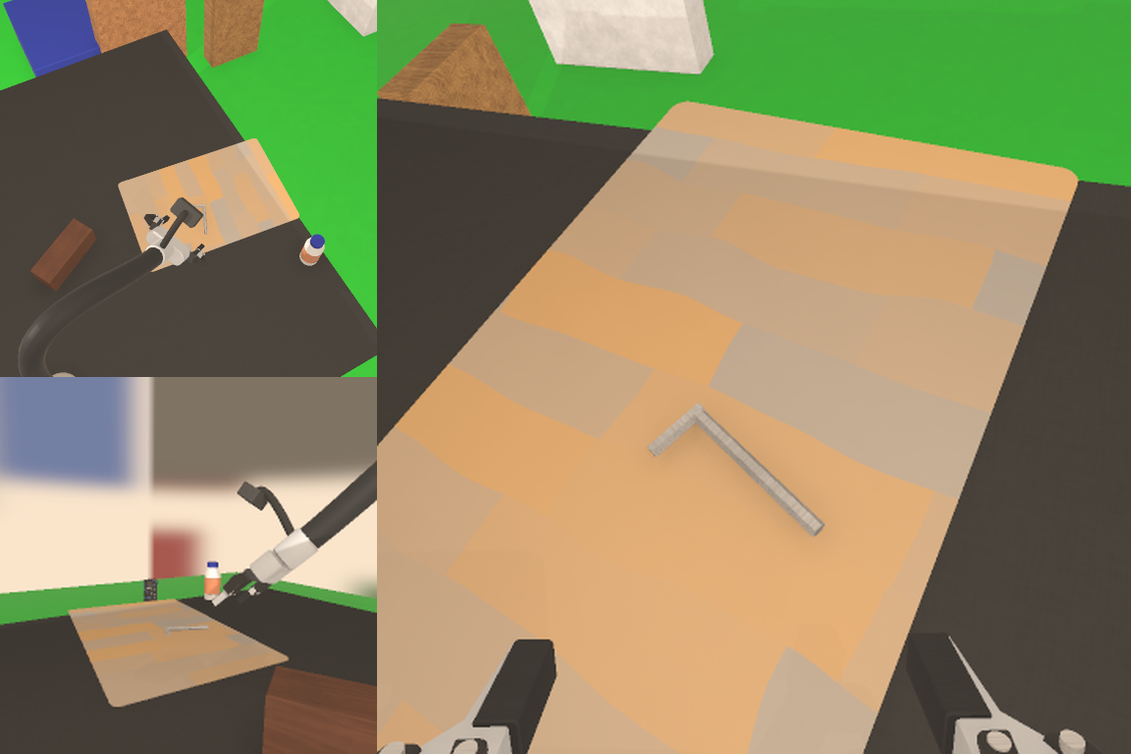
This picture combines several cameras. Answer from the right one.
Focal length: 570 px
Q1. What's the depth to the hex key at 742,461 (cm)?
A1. 24.4

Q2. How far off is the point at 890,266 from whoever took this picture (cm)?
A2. 29.7

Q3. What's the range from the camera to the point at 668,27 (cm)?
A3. 175.4

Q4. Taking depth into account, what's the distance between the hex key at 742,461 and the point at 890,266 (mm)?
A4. 131

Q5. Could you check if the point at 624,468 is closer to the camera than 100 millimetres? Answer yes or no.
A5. No

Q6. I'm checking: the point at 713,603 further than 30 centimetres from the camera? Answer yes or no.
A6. No

